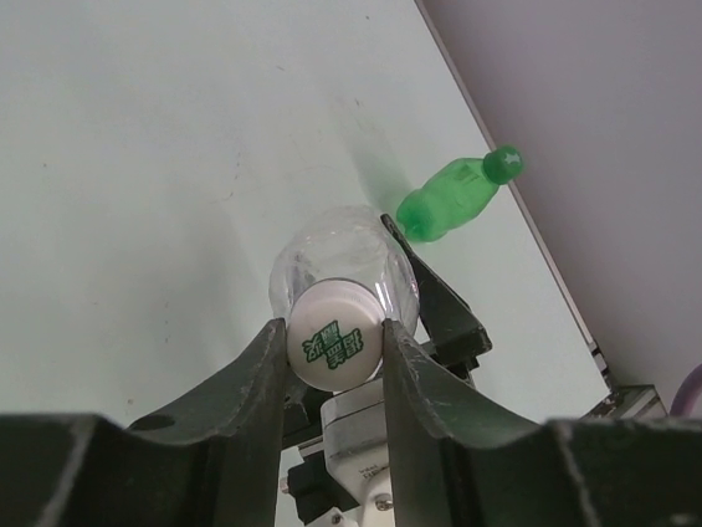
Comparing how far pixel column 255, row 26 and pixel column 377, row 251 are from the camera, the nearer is pixel column 377, row 251.
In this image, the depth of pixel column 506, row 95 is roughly 702 millimetres.
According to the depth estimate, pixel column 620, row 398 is 660 millimetres from the camera.
